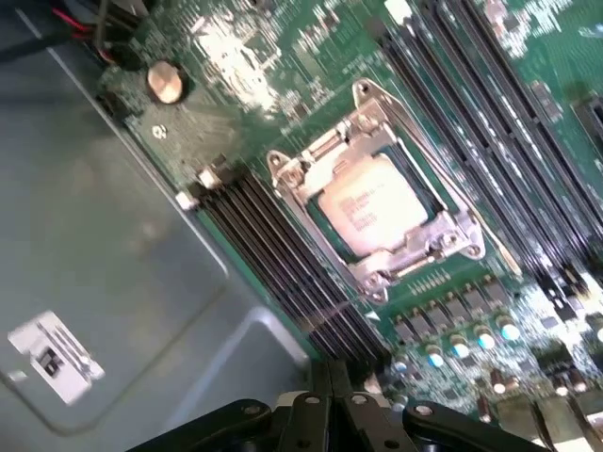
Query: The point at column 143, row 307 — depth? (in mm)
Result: roughly 167 millimeters
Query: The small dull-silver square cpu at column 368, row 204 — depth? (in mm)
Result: roughly 181 millimeters
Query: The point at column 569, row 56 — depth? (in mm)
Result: roughly 145 millimeters
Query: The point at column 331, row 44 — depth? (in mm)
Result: roughly 167 millimeters
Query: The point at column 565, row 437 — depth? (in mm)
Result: roughly 179 millimeters
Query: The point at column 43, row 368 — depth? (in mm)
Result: roughly 124 millimeters
